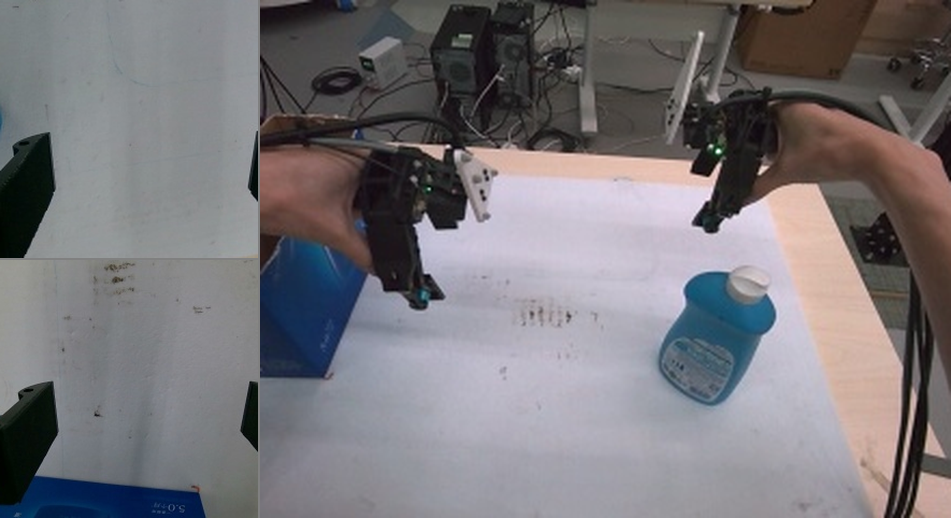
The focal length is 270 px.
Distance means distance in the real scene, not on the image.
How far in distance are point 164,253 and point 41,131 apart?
176 mm

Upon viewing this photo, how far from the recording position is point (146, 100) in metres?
0.251

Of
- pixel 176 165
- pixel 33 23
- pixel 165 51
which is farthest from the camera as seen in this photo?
pixel 176 165

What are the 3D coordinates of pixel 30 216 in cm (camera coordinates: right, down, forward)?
(-3.0, 2.7, 8.2)

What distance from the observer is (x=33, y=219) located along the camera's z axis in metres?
0.083

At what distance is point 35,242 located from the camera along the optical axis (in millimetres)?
258

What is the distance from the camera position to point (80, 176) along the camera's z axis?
0.835 feet

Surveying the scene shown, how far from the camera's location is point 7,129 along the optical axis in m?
0.237

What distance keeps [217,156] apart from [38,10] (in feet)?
0.696

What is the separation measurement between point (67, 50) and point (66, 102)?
0.045 metres

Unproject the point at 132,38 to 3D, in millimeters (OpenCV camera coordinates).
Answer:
(3, -80, 240)

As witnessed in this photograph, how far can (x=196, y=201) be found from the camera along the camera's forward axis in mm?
277

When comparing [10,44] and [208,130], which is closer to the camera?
[10,44]

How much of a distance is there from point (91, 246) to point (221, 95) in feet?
0.640

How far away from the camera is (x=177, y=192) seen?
272mm

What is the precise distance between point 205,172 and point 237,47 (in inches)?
4.85

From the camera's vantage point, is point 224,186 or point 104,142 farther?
point 224,186

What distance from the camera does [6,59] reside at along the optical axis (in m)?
0.227

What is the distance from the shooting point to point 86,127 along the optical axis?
0.247 metres

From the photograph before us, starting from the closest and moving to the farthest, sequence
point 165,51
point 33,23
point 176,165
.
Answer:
point 33,23
point 165,51
point 176,165

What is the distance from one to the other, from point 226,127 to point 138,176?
0.321 ft

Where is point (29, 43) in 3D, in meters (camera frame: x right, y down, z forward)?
(-0.085, -0.073, 0.228)

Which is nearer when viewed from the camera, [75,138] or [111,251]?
[75,138]
